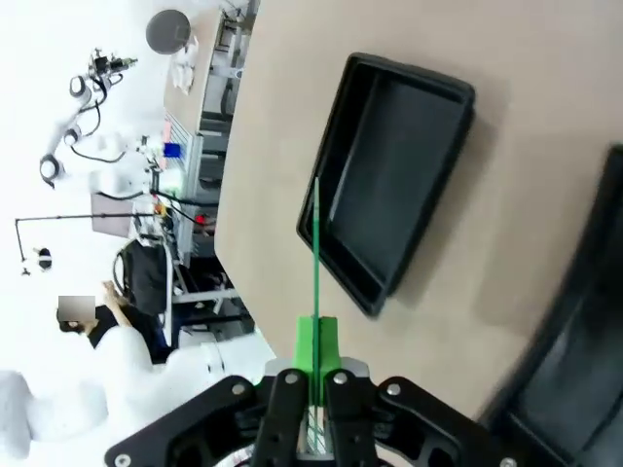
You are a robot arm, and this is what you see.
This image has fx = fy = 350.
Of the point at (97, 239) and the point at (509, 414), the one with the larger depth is the point at (97, 239).
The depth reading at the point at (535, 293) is 18.4 centimeters.
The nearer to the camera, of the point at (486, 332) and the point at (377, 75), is the point at (486, 332).
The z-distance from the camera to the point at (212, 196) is 164.7 centimeters.
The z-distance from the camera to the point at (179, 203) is 157.4 centimeters.
